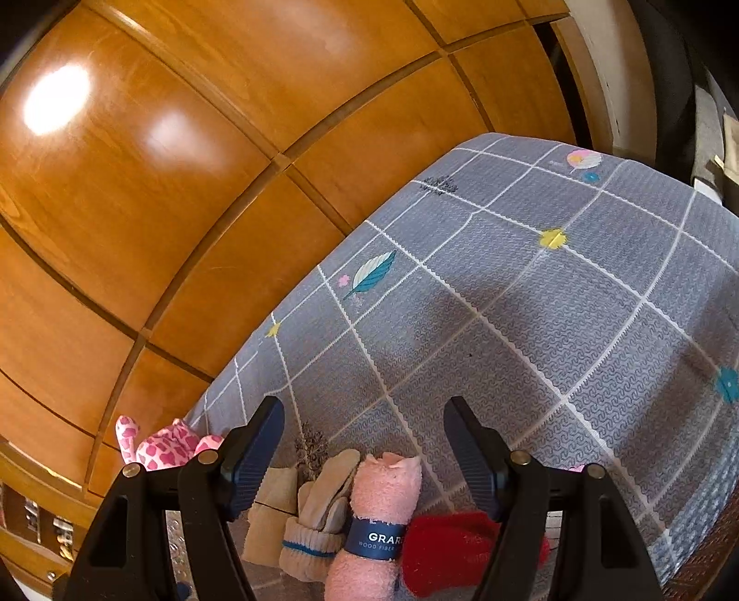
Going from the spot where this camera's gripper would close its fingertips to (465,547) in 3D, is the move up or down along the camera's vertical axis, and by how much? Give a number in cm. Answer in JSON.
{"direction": "down", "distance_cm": 8.9}

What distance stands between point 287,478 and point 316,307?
227mm

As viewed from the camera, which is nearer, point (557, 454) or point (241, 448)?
point (241, 448)

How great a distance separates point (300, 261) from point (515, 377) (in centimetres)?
38.6

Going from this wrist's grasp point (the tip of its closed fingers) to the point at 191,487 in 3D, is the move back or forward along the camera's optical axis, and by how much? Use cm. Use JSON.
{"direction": "back", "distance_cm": 7.4}

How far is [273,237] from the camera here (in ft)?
1.40

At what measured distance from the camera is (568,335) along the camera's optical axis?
172 millimetres

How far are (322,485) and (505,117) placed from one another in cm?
72.3

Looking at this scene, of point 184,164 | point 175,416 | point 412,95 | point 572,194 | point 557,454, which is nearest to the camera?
point 557,454

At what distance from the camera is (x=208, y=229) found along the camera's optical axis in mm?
376

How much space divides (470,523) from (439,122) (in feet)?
1.88

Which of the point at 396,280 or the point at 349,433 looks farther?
the point at 396,280

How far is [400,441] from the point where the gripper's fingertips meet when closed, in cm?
10.9

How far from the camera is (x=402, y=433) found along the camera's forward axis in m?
0.22

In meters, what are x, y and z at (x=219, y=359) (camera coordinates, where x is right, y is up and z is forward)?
(-0.279, -0.070, 0.498)

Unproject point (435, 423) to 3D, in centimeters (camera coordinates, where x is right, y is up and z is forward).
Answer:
(5.6, -7.8, 20.7)

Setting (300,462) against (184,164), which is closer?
(300,462)

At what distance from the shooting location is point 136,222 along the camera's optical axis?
312 mm

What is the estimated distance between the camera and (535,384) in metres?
0.17

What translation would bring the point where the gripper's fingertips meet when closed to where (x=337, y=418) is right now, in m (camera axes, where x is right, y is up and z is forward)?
(-0.026, -0.057, 0.138)

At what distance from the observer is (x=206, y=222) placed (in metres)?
0.37

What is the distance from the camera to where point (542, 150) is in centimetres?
28.6

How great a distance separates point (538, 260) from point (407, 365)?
156 millimetres

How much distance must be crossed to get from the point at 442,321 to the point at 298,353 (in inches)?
7.62

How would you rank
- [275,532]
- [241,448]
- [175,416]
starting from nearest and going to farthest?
[241,448], [275,532], [175,416]

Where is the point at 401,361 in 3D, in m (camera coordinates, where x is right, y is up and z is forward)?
(0.035, -0.035, 0.260)

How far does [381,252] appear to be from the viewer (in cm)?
36.7
